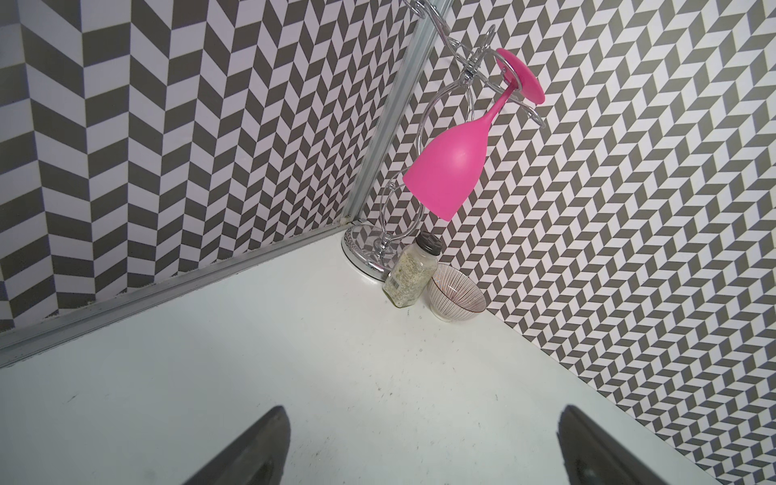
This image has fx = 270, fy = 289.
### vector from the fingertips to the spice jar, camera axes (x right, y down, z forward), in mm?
-6, -45, 314

